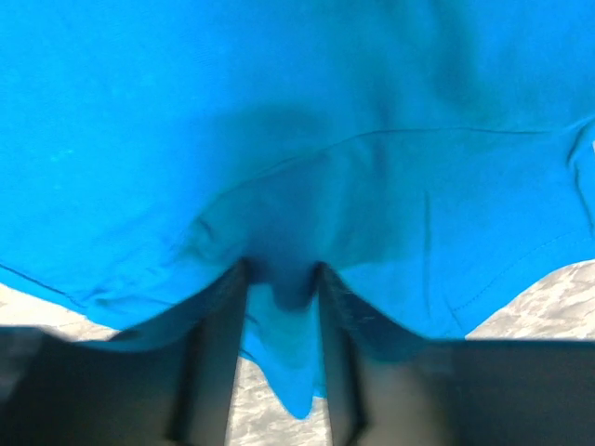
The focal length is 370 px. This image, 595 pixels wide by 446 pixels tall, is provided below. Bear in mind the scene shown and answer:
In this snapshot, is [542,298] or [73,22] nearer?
[73,22]

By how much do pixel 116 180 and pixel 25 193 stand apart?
0.03 metres

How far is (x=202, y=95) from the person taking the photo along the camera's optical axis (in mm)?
114

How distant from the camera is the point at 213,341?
0.09m

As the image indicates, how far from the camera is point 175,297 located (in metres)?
0.15

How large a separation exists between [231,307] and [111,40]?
3.33 inches

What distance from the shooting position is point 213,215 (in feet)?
0.45

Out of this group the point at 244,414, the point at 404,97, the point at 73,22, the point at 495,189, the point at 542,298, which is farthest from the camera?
the point at 244,414

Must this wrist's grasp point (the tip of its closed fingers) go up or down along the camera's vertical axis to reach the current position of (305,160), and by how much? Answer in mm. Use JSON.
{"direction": "up", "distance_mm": 41}

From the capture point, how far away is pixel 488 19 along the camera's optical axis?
4.33 inches

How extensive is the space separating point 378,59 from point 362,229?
0.06m

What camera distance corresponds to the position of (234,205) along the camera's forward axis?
135mm

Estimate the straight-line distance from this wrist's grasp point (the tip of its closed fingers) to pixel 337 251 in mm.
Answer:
24

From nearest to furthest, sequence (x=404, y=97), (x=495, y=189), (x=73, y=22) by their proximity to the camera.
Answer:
1. (x=73, y=22)
2. (x=404, y=97)
3. (x=495, y=189)

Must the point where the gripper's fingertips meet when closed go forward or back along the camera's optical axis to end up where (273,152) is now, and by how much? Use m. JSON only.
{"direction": "back", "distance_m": 0.023}

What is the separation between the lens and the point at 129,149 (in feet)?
0.39

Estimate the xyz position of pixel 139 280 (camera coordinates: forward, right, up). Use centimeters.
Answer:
(14.5, -6.3, -2.2)

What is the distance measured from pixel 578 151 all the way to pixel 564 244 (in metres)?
0.05

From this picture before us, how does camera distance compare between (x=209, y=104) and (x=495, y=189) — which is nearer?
(x=209, y=104)

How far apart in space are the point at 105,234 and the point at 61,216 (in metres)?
0.02

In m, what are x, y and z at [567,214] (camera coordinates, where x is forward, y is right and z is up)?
(0.152, 0.115, 0.005)

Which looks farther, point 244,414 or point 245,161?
point 244,414

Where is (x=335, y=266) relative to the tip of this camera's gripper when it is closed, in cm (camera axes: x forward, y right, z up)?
(0.5, 2.2, 0.0)

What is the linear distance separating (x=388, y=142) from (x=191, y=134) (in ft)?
0.22

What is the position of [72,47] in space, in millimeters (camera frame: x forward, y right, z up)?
(103, -64, 51)

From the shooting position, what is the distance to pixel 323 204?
139mm

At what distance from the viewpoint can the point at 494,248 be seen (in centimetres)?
16.0
